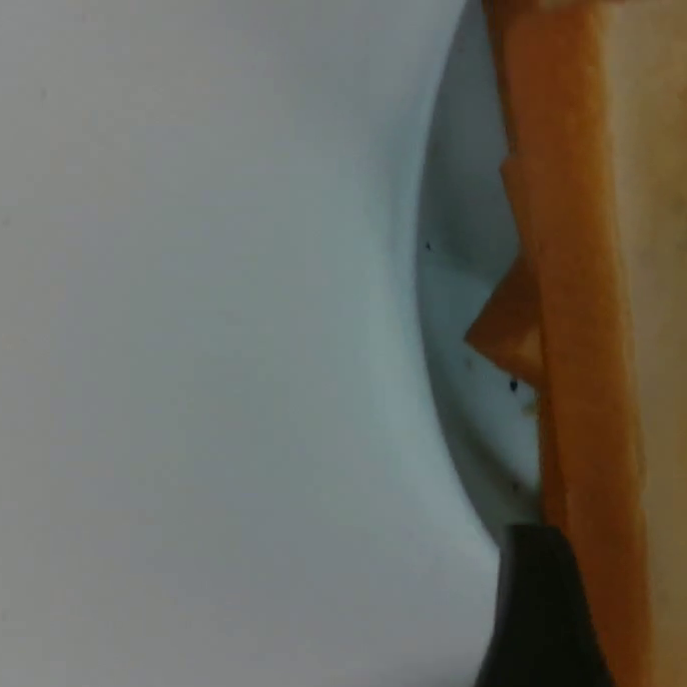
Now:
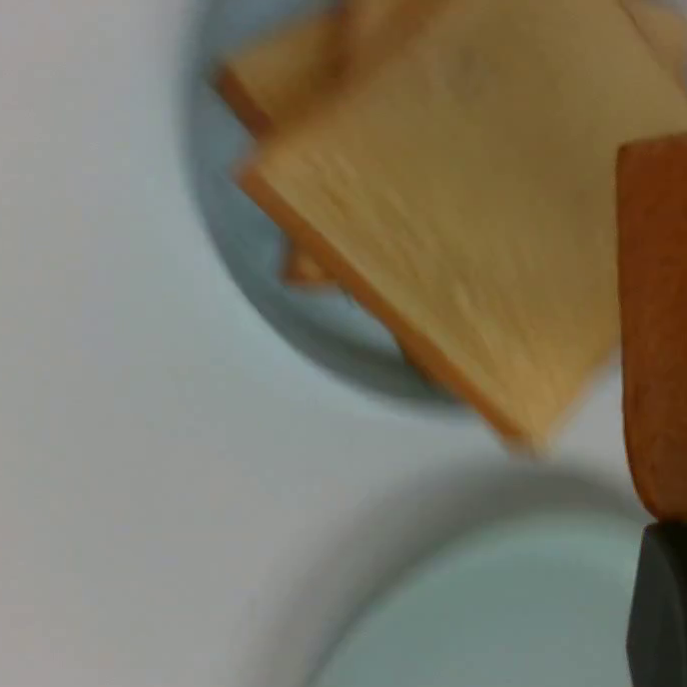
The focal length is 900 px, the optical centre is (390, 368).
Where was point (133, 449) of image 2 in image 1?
[176, 422]
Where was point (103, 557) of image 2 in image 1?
[71, 556]
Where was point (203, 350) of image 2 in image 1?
[319, 325]
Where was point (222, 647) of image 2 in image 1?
out of view
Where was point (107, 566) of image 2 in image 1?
[71, 571]
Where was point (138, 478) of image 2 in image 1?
[164, 464]
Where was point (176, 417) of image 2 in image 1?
[248, 401]
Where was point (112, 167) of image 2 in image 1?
[316, 27]
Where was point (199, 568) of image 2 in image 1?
[189, 615]
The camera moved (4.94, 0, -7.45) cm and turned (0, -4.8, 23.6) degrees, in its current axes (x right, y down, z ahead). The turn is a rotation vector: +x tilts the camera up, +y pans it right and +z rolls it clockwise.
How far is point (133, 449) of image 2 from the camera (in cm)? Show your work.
In image 1: (176, 422)
Lens distortion: small
Corrected for the turn = (176, 422) rotated by (0, 4.8, -23.6) degrees = (291, 486)
Disparity in x = 291 - 133 = 158 px
Pixels from centre = 291 - 390 = -99 px
Depth = (focal length × move right - pixels from centre × move ahead) / disparity = (900 × 4.94 - (-99) × (-7.45)) / 158 = (4446 - 737.55) / 158 = 3708.45 / 158 = 23.5 cm
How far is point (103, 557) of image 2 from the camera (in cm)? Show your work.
In image 1: (71, 556)
Lens distortion: small
Corrected for the turn = (71, 556) rotated by (0, 4.8, -23.6) degrees = (250, 646)
Disparity in x = 250 - 103 = 147 px
Pixels from centre = 250 - 390 = -140 px
Depth = (focal length × move right - pixels from centre × move ahead) / disparity = (900 × 4.94 - (-140) × (-7.45)) / 147 = (4446 - 1043) / 147 = 3403 / 147 = 23.1 cm
